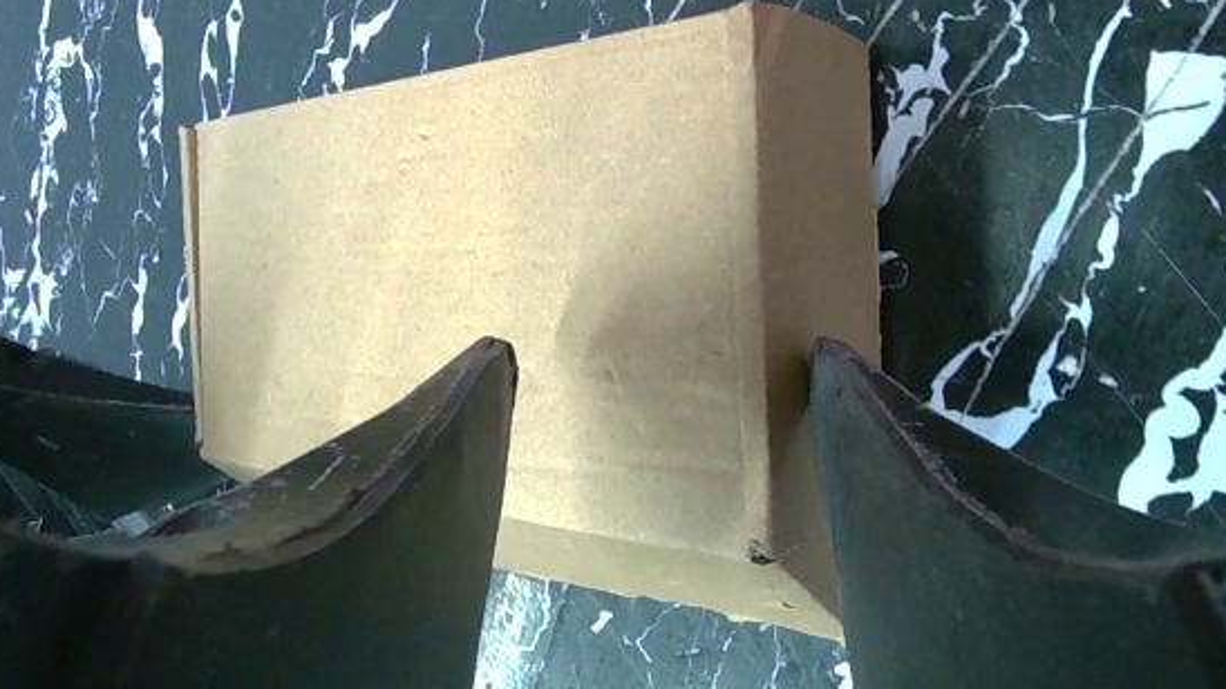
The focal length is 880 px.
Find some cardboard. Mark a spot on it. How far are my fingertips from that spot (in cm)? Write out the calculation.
Where the fingertips would meet: pixel (662, 365), depth ≈ 14.9 cm
Cardboard: pixel (636, 206), depth ≈ 15.3 cm
Ahead = object depth − fingertip depth = 15.3 − 14.9 = 0.4 cm
Right of the fingertips ≈ -0.5 cm
Down from the fingertips ≈ -2.7 cm
Straight-line distance = √(ahead² + right² + down²) = √(0.4² + (-0.5)² + (-2.7)²) = 2.8 cm
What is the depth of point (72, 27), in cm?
39.2
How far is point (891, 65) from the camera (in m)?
0.181
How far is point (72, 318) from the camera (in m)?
0.400
